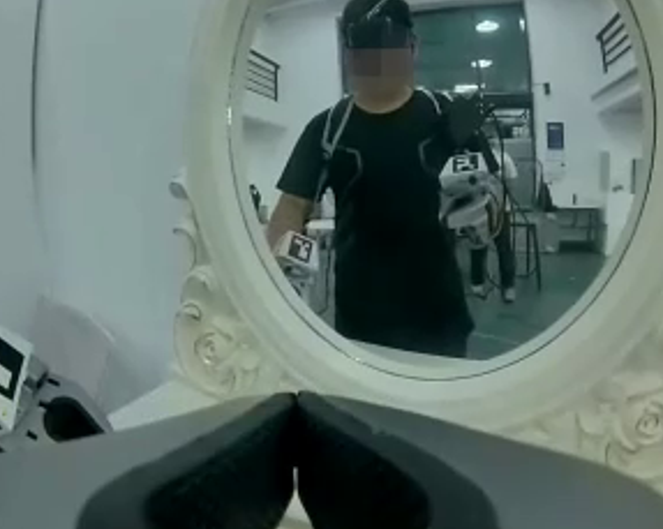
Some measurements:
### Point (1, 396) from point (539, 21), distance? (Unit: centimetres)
59.6

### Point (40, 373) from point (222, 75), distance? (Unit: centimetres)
39.8

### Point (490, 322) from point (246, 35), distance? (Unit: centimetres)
44.2

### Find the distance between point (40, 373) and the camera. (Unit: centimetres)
28.0

